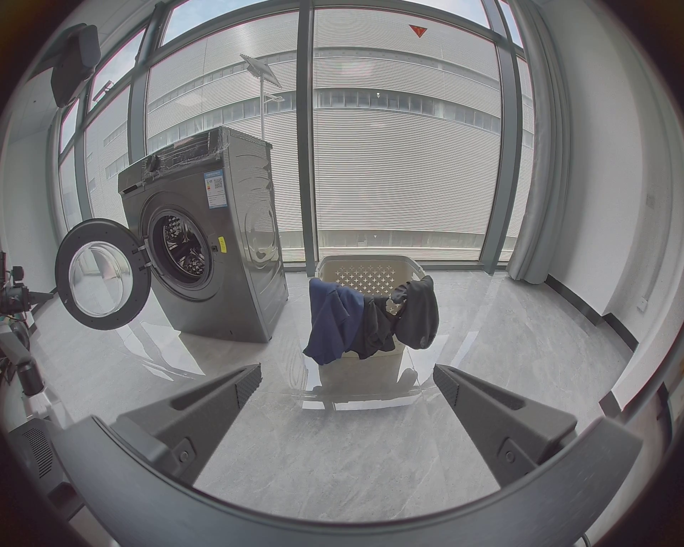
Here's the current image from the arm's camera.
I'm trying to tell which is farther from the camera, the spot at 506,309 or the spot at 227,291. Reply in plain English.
The spot at 506,309 lies farther out.

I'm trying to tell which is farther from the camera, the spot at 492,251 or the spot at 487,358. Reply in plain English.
The spot at 492,251 lies farther out.

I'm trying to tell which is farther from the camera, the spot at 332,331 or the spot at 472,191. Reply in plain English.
The spot at 472,191 lies farther out.

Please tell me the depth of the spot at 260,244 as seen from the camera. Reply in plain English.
The depth is 0.690m.

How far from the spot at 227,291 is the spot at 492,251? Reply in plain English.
~1.802m

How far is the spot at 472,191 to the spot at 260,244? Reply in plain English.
About 1.495m, straight-line.

